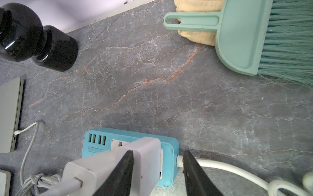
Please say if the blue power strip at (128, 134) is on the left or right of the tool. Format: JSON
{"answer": "left"}
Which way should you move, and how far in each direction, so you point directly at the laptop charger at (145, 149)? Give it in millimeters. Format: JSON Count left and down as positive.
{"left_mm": 10, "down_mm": -7}
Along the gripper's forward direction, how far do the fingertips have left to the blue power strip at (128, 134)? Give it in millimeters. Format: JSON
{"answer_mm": 63}
